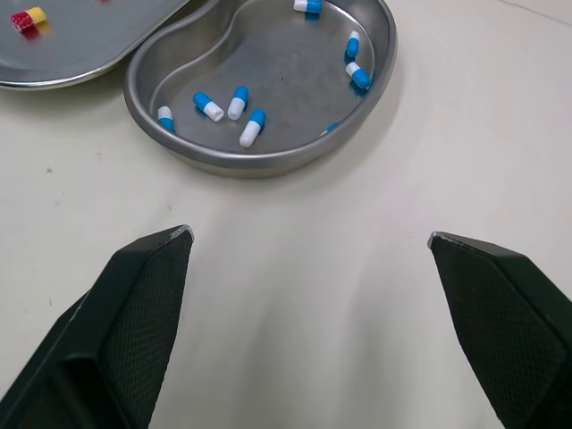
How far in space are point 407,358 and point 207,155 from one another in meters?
0.12

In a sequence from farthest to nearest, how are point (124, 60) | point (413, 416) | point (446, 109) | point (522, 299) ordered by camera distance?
1. point (446, 109)
2. point (124, 60)
3. point (413, 416)
4. point (522, 299)

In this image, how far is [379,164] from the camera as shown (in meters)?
0.18

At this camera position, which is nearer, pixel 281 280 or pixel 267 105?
pixel 281 280

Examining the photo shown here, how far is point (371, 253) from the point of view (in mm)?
160

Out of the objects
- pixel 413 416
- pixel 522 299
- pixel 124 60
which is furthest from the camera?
pixel 124 60

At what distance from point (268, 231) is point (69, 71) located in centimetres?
12.0

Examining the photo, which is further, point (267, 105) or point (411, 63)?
point (411, 63)

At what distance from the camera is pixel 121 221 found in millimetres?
156

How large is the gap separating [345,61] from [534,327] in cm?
19.4

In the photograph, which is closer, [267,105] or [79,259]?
[79,259]

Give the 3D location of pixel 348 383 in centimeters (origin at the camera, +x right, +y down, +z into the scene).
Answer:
(2.4, 6.6, 13.6)

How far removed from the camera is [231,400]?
0.418 feet

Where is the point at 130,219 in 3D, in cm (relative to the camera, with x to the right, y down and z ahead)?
(-7.1, 0.2, 15.7)

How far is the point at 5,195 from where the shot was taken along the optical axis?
0.512 feet

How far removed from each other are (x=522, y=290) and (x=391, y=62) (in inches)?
6.47

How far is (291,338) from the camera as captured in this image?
0.14 m

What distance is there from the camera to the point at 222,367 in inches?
5.21

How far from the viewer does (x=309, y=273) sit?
15.4 centimetres

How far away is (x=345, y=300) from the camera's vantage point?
150mm

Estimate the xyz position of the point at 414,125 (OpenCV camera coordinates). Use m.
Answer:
(0.073, -0.052, 0.201)

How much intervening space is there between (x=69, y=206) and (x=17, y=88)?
0.06 m

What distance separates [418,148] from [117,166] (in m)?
0.16
